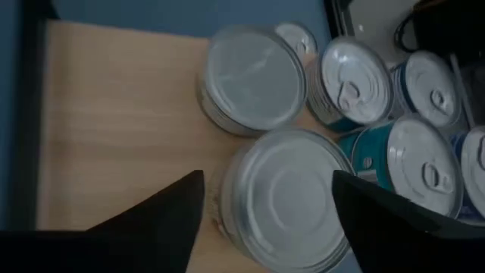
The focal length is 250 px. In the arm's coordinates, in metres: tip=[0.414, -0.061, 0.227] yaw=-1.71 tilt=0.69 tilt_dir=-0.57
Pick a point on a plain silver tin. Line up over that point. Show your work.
Plain silver tin: pixel (284, 199)
Where the gripper would land: (245, 184)
Gap right in the image ≈ 0.021 m
Gap up in the image ≈ -0.008 m
Image right, in the arm's axes = (cos(yaw), sin(yaw)) = (cos(-1.71), sin(-1.71)) = (-0.139, -0.990)
Image up, in the arm's axes = (-sin(yaw), cos(yaw)) = (0.990, -0.139)
Move = gap right * image right + gap up * image up = 0.021 * (-0.139, -0.990) + (-0.008) * (0.990, -0.139) = (-0.011, -0.020) m
New position = tip + move = (0.414, -0.061) + (-0.011, -0.020) = (0.403, -0.081) m
Length of the move = sqrt((-0.011)^2 + (-0.020)^2) = 0.023 m
Lined up to begin with (within 0.02 m)? 0.023 >= 0.02, so no
